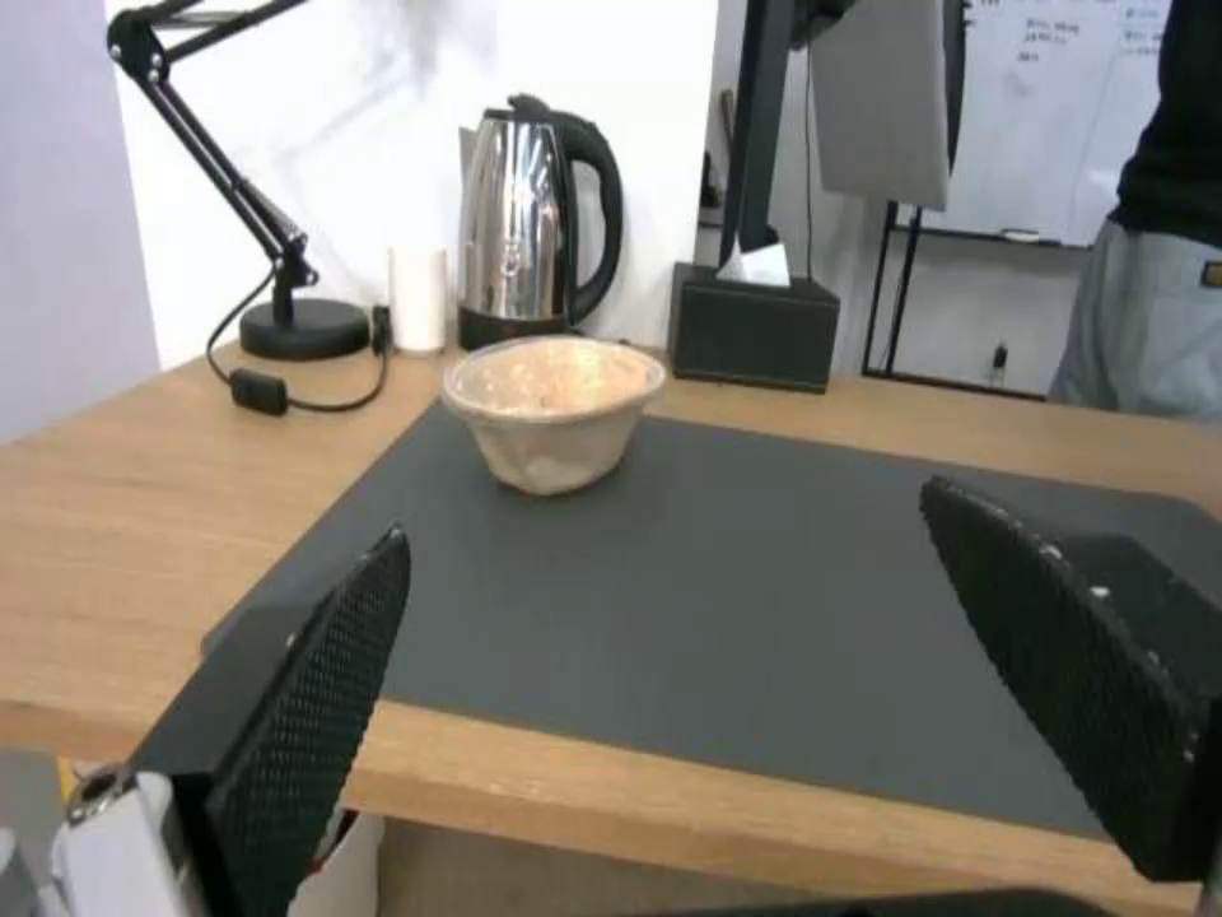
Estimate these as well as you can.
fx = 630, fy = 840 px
The camera sees the black tissue box at a depth of 0.775 m.
Side to side, the width of the shallow beige bowl is about 0.145 m.
The vector from the shallow beige bowl seen at x=567, y=428 to the black tissue box seen at x=736, y=333 has a length of 0.384 m.
The camera is separated from the shallow beige bowl by 0.457 m.
